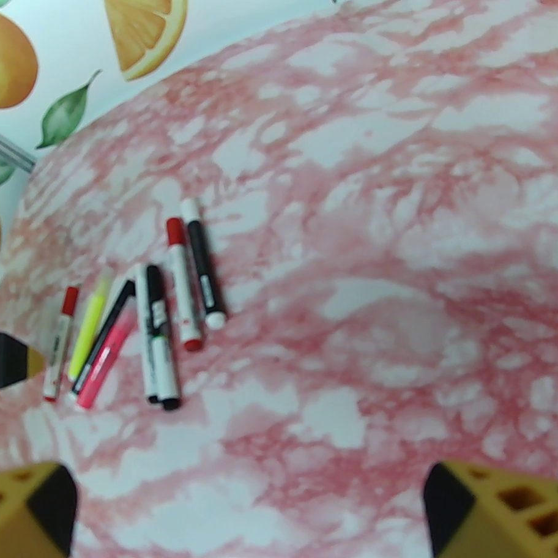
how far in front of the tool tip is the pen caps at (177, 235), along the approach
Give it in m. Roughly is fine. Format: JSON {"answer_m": 0.31}
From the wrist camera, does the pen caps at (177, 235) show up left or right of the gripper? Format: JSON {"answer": "left"}
